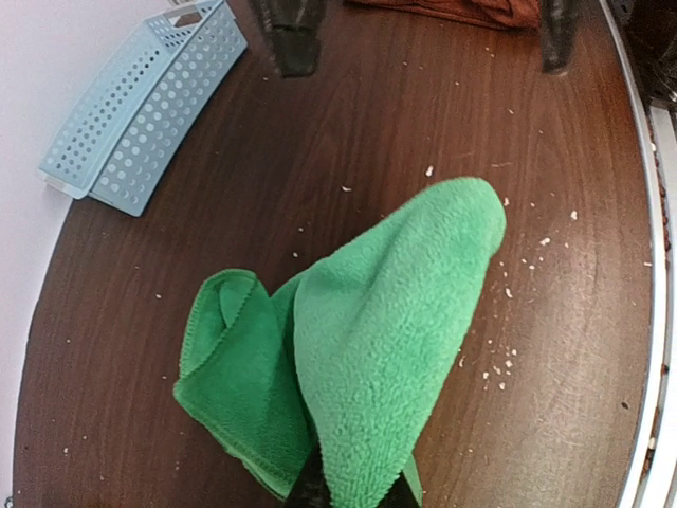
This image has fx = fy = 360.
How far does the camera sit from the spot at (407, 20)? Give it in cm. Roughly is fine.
approximately 34 cm

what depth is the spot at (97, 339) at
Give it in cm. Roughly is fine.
approximately 33 cm

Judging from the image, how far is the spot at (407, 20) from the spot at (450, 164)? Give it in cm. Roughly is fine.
approximately 21 cm

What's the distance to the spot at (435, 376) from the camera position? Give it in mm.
approximately 87 mm

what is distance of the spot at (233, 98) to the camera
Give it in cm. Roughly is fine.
approximately 37 cm

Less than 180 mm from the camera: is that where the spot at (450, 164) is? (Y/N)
N

